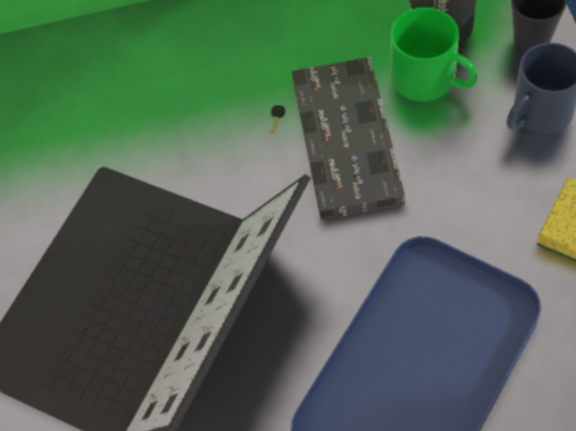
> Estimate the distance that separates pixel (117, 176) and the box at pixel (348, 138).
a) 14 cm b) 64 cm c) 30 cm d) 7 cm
c) 30 cm
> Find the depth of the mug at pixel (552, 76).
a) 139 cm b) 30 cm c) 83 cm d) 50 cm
a) 139 cm
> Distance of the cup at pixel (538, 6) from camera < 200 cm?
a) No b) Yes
b) Yes
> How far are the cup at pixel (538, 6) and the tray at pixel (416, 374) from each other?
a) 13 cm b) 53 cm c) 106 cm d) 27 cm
b) 53 cm
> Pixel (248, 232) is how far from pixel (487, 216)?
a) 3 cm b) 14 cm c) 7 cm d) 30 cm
d) 30 cm
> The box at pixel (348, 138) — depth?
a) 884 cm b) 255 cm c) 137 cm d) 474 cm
c) 137 cm
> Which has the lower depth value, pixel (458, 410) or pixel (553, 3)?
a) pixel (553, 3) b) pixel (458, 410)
b) pixel (458, 410)
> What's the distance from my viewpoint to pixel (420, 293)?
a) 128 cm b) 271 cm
a) 128 cm
